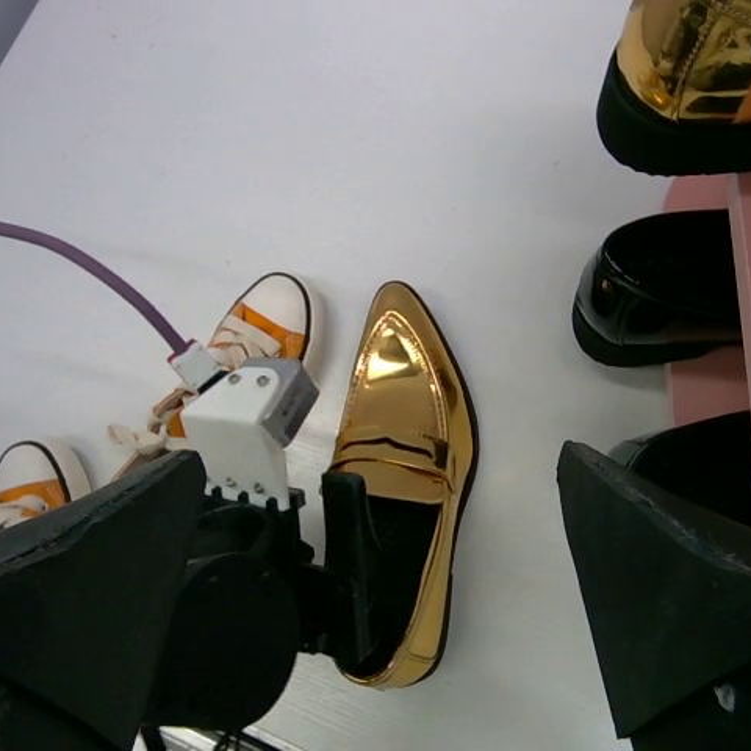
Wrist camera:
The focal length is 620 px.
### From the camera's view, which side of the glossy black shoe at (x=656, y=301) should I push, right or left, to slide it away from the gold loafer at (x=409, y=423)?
left

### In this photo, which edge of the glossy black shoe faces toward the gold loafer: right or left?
left

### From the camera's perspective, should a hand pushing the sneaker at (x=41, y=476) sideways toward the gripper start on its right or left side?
left

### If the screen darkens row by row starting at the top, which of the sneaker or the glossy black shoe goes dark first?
the glossy black shoe

